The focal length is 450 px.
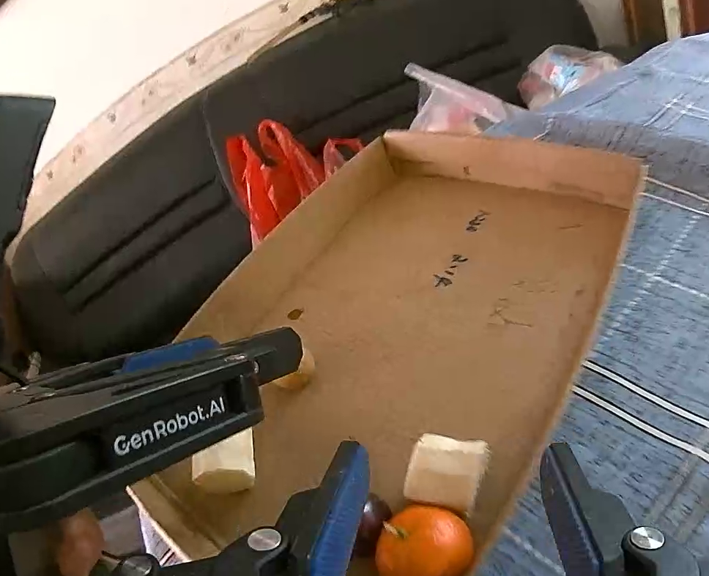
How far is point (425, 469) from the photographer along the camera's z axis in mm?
155

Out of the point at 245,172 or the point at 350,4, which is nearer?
the point at 245,172

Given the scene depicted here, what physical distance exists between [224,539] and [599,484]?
0.579ft

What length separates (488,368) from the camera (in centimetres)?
20.2

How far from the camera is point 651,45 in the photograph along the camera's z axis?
3.383 ft

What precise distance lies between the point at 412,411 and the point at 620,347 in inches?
4.10

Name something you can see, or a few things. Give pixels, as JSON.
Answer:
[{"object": "dark plum", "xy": [372, 522]}]

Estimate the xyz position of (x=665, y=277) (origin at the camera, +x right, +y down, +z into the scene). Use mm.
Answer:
(164, -9, 200)

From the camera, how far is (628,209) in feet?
0.789

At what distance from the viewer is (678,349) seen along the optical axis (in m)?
0.168

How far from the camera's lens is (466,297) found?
9.42 inches

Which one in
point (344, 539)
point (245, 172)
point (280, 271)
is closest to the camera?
point (344, 539)

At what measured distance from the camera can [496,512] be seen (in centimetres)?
15.3

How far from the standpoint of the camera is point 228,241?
1.115m

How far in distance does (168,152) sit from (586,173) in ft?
3.514

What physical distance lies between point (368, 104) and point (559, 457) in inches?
41.62

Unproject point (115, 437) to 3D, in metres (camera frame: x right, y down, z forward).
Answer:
(-0.052, 0.029, 0.082)

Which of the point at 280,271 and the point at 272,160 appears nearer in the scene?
the point at 280,271
